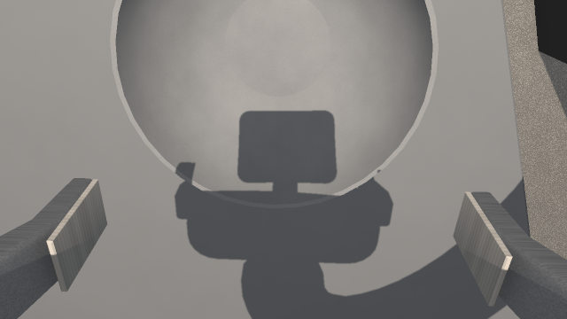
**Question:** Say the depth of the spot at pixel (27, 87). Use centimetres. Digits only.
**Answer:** 32.6

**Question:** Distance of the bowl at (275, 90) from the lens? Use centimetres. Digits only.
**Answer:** 31.8

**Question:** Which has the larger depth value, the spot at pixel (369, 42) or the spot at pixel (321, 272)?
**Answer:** spot at pixel (321, 272)

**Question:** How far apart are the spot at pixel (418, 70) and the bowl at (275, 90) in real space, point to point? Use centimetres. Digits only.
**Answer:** 10.5

